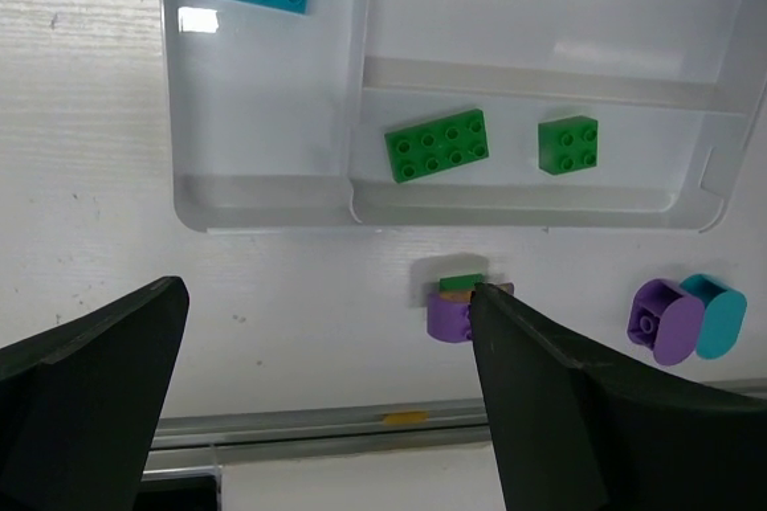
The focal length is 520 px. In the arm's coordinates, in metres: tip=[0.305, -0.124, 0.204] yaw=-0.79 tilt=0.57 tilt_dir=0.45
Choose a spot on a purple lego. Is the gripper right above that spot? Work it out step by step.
Purple lego: at (666, 317)
Spot straight below the gripper: (275, 158)
Offset right in the picture ≈ 0.290 m
Offset up in the picture ≈ -0.128 m
Picture right, in the arm's axes = (cos(yaw), sin(yaw)) = (cos(-0.79), sin(-0.79)) = (0.704, -0.710)
Picture up, in the arm's axes = (-sin(yaw), cos(yaw)) = (0.710, 0.704)
Move = offset right × picture right + offset up × picture up = 0.290 × (0.704, -0.710) + (-0.128) × (0.710, 0.704) = (0.113, -0.296) m
Target = tip + move = (0.305, -0.124) + (0.113, -0.296) = (0.418, -0.420) m
Distance to move = √(0.113² + (-0.296)²) = 0.317 m
Lined up (within 0.02 m)? 0.317 ≥ 0.02, so no
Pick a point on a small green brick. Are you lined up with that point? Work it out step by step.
Small green brick: at (433, 147)
Spot straight below the gripper: (275, 158)
Offset right in the picture ≈ 0.099 m
Offset up in the picture ≈ 0.006 m
Picture right, in the arm's axes = (cos(yaw), sin(yaw)) = (cos(-0.79), sin(-0.79)) = (0.704, -0.710)
Picture up, in the arm's axes = (-sin(yaw), cos(yaw)) = (0.710, 0.704)
Move = offset right × picture right + offset up × picture up = 0.099 × (0.704, -0.710) + 0.006 × (0.710, 0.704) = (0.074, -0.066) m
Target = tip + move = (0.305, -0.124) + (0.074, -0.066) = (0.379, -0.190) m
Distance to move = √(0.074² + (-0.066)²) = 0.099 m
Lined up (within 0.02 m)? 0.099 ≥ 0.02, so no
